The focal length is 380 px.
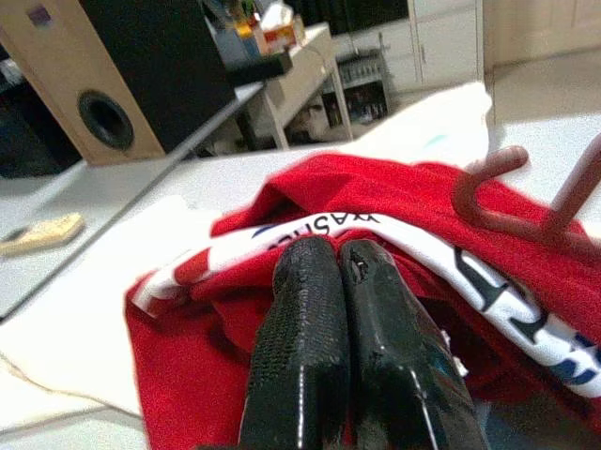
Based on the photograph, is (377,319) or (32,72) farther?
(32,72)

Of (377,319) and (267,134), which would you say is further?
(267,134)

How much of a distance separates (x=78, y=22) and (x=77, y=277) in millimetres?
383

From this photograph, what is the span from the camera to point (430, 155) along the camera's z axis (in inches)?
13.37

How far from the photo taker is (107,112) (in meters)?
0.64

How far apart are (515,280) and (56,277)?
1.546 ft

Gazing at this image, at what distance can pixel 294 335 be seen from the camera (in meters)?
0.06

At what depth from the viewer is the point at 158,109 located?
636 millimetres

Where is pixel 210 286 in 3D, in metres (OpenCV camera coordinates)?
(-0.035, 0.022, 0.145)

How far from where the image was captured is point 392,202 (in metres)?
0.12

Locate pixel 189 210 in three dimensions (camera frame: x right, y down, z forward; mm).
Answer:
(-141, -22, 472)

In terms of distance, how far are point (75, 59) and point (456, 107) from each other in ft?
1.84

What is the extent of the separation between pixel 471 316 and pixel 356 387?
6.9 cm

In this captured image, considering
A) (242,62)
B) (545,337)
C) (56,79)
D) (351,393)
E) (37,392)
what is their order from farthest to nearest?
(242,62), (56,79), (37,392), (545,337), (351,393)

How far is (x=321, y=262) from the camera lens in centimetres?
7.8

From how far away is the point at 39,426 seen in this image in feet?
0.91

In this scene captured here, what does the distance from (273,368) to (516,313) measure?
0.258 feet

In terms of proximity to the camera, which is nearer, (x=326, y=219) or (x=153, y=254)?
(x=326, y=219)

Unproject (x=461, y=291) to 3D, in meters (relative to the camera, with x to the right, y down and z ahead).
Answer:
(0.044, 0.018, 0.107)

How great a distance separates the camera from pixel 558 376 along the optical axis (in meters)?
0.11

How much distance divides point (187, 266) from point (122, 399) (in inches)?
6.34

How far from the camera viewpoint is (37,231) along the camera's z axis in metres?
0.52

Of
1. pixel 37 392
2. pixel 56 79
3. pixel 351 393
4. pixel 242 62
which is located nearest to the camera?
pixel 351 393
